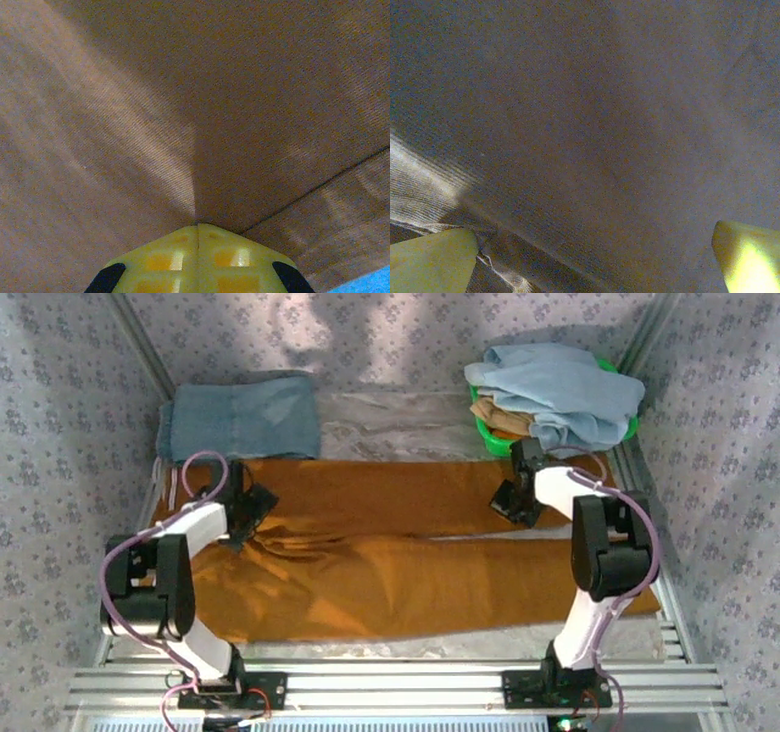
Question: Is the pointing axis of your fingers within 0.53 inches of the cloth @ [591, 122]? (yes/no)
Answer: No

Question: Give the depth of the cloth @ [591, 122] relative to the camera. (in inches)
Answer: 4.9 inches, roughly.

